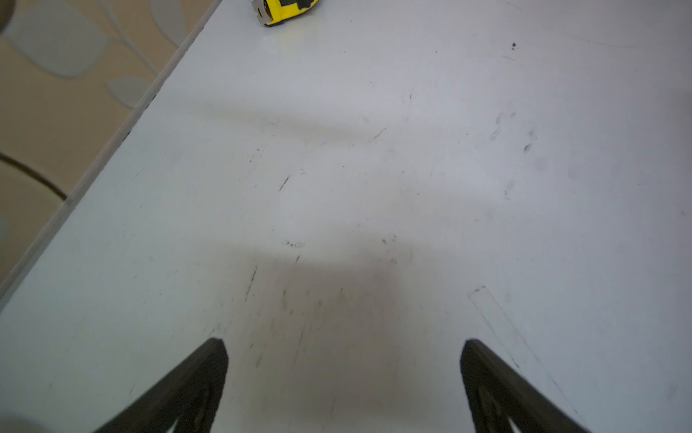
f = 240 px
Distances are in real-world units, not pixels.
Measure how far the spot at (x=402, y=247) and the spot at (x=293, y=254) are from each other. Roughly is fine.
3 in
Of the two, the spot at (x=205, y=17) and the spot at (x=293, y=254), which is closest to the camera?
The spot at (x=293, y=254)
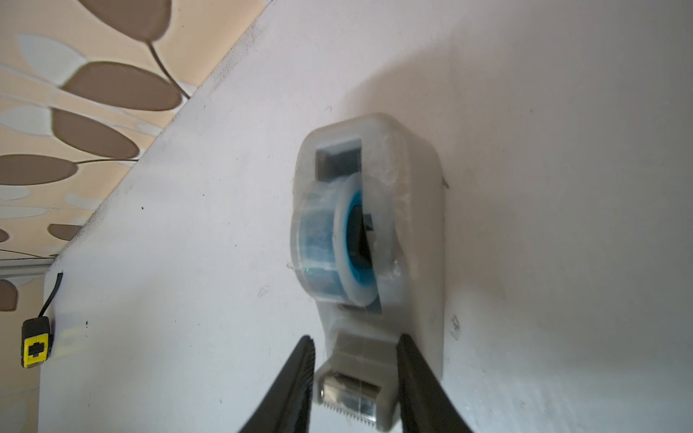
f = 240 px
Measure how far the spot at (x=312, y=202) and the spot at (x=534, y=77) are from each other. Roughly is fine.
4 in
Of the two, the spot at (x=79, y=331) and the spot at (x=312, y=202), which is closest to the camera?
The spot at (x=312, y=202)
